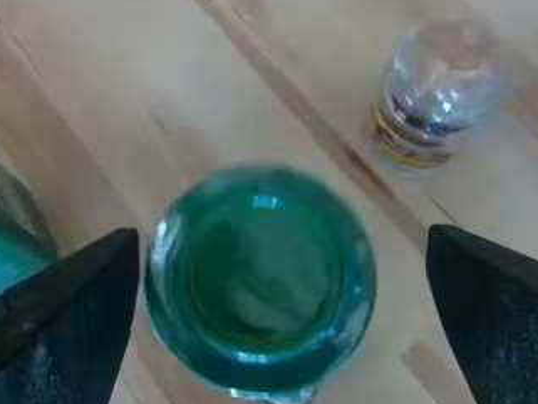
Prompt: Does the green-lidded jar measure less than 100 mm from side to side?
(a) Yes (b) No
Response: a

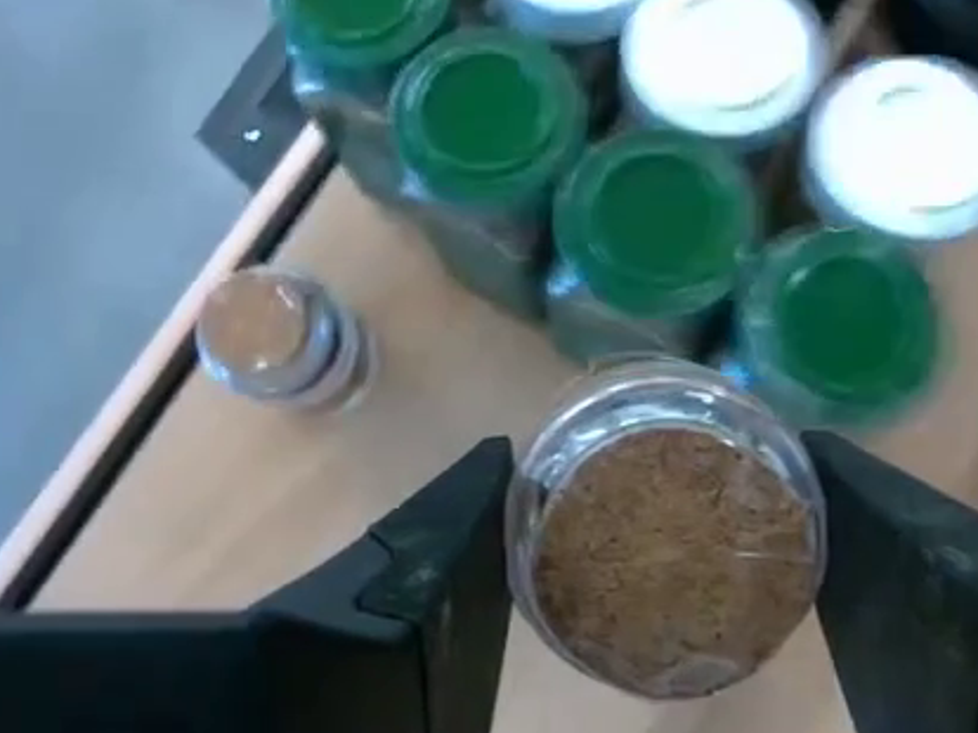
Prompt: Does the small cork jar measure less than 30 mm from side to side?
(a) No (b) Yes
Response: a

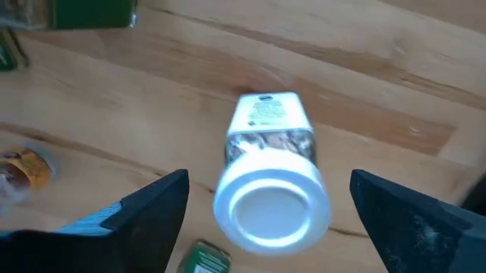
Prompt: Does the white-lidded jar measure less than 70 mm from side to side?
(a) No (b) Yes
Response: b

